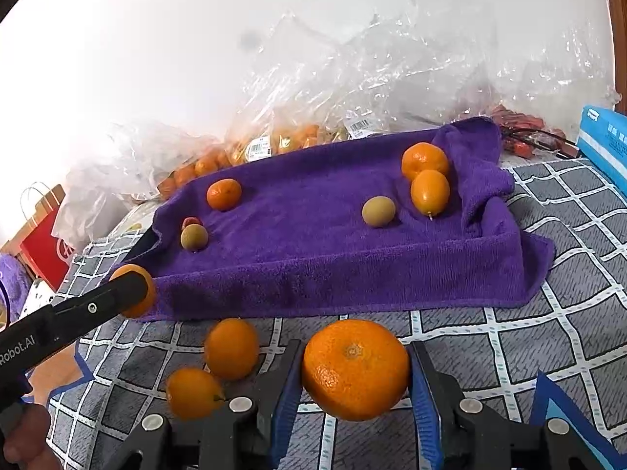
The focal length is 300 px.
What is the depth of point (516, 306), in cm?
15.2
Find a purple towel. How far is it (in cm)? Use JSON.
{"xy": [297, 249], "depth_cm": 23.0}
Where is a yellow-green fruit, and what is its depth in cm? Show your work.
Location: (378, 212)
Edges: (362, 211), (395, 211)
Span in the image = 395 - 362 = 33 px
True span ≈ 2.5 cm
Distance from the camera = focal length * true span / span in the image = 300 * 2.5 / 33 = 22.7 cm
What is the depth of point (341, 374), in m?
0.097
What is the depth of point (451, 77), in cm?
27.1
